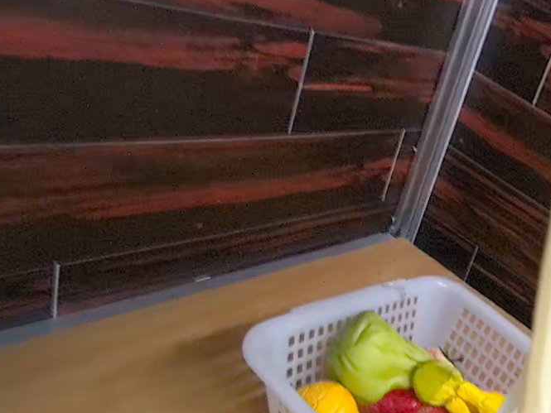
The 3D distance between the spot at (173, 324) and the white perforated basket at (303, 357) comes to 17 cm.
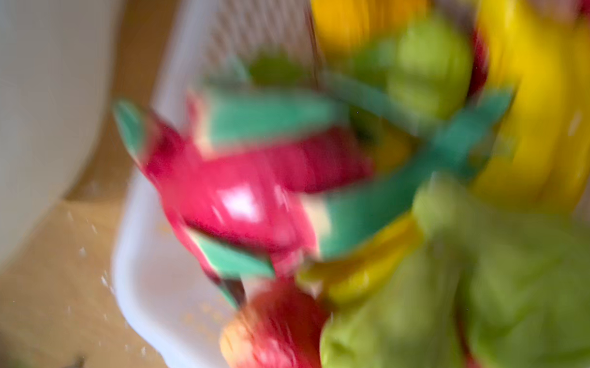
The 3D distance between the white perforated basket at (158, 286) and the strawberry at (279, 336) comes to 10 cm.
